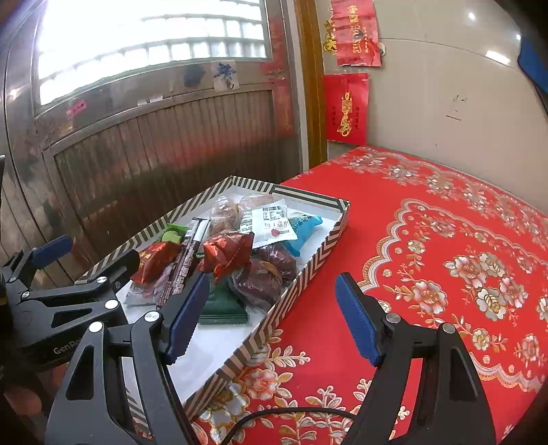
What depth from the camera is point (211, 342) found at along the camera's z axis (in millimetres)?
164

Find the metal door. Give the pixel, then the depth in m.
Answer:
(154, 154), 0.392 m

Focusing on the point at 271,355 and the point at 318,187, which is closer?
the point at 271,355

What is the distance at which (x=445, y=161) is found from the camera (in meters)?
0.467

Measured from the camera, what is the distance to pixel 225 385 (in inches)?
5.04

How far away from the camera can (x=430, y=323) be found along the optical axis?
0.145 metres

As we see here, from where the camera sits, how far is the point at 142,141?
0.361 metres

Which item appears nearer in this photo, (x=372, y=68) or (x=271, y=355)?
(x=271, y=355)

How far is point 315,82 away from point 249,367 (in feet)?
2.569

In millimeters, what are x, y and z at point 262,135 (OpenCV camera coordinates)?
(-28, -268, 597)

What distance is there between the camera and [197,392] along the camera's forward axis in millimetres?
98

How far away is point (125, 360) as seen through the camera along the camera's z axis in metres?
0.137

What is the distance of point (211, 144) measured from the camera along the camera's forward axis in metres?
0.489

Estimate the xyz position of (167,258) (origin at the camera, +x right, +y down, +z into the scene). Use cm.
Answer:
(-11.9, 3.9, 22.0)

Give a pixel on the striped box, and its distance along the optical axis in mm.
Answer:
[319, 253], 205 mm

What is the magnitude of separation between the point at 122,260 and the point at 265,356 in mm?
136

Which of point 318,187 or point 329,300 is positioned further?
point 318,187

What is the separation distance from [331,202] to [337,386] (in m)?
0.226

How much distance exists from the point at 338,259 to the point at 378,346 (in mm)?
180
